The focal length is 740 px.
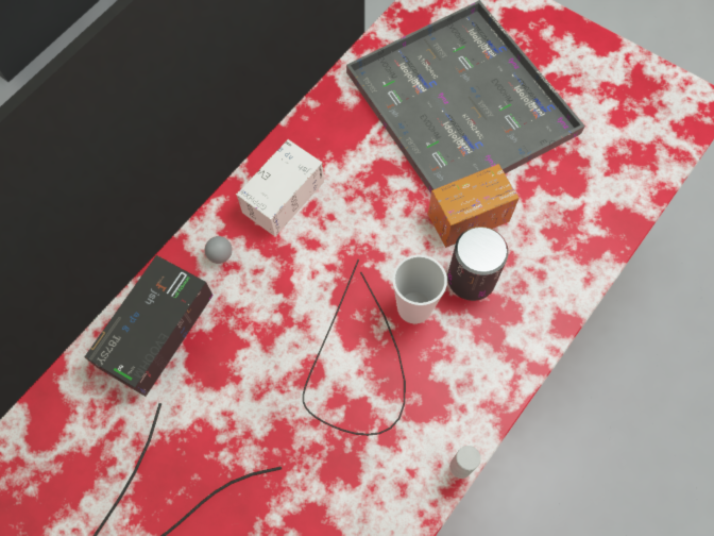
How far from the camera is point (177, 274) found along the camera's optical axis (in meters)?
1.081

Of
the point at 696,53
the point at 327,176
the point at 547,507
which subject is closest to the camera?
the point at 327,176

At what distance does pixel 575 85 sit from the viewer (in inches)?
50.07

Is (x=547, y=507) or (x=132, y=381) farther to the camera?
(x=547, y=507)

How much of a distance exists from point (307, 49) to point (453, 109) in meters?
0.503

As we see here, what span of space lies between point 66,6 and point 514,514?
1.867m

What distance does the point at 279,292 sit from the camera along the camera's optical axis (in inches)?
44.52

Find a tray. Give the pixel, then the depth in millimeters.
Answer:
(462, 98), 1261 millimeters

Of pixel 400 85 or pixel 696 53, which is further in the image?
pixel 696 53

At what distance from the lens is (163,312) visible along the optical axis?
41.68 inches

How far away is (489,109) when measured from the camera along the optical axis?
1252mm

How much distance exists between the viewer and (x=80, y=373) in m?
1.083

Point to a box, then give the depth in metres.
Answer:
(150, 325), 1.051 metres

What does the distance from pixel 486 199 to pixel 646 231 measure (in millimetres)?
268

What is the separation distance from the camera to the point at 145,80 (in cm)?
121.4

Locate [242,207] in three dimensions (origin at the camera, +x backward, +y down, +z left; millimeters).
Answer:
(-1161, -95, 181)

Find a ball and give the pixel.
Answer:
(218, 249)

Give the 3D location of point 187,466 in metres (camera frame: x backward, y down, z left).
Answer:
(-1.030, 0.279, 0.239)

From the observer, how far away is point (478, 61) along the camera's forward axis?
129.1 cm

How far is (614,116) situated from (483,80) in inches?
8.74
